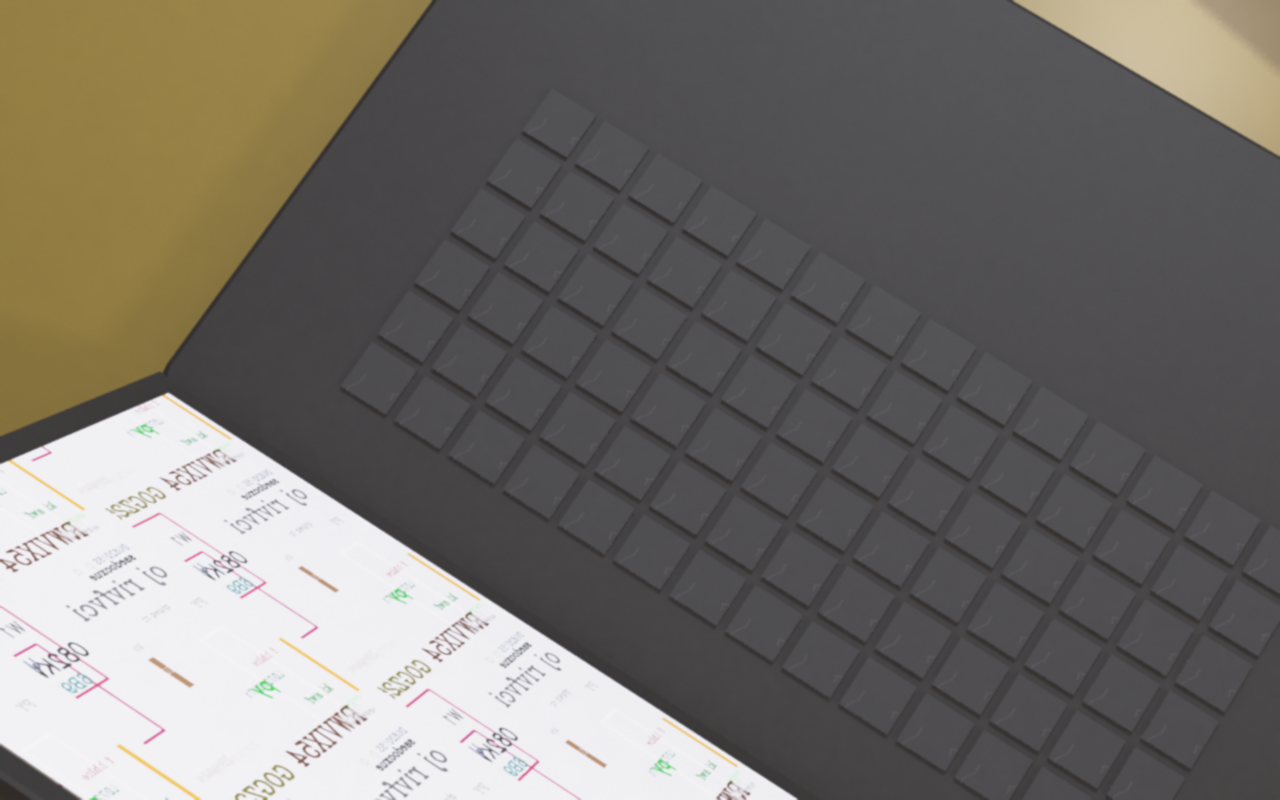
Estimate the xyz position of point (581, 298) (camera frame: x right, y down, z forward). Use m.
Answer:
(-0.017, -0.030, 0.809)

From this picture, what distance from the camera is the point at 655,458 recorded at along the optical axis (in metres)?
0.795

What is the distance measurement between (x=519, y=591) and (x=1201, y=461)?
20.0 centimetres

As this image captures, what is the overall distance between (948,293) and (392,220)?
166 mm

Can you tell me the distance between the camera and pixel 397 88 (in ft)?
2.719

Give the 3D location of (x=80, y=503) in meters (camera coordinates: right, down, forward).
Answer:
(-0.144, 0.027, 0.709)

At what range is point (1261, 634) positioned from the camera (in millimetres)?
779

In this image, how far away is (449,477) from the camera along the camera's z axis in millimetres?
795

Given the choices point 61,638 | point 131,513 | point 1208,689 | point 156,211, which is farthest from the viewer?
point 156,211

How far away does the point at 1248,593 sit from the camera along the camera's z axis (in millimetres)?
783

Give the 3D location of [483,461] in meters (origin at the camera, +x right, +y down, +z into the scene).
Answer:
(-0.045, 0.018, 0.795)

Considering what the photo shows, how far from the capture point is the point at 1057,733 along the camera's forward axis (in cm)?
77.3

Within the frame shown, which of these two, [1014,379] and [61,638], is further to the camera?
[1014,379]

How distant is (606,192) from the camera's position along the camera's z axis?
81.9cm

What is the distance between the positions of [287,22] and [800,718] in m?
0.267

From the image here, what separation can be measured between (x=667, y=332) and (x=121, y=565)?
19.0 cm

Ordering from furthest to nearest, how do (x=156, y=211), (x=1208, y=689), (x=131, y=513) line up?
(x=156, y=211), (x=1208, y=689), (x=131, y=513)

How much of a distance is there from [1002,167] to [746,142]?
77 millimetres

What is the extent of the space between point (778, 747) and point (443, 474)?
124 mm

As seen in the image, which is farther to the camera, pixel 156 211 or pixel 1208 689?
pixel 156 211

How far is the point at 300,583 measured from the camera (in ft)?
2.394

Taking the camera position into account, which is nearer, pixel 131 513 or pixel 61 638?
pixel 61 638

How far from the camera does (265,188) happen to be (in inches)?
32.80
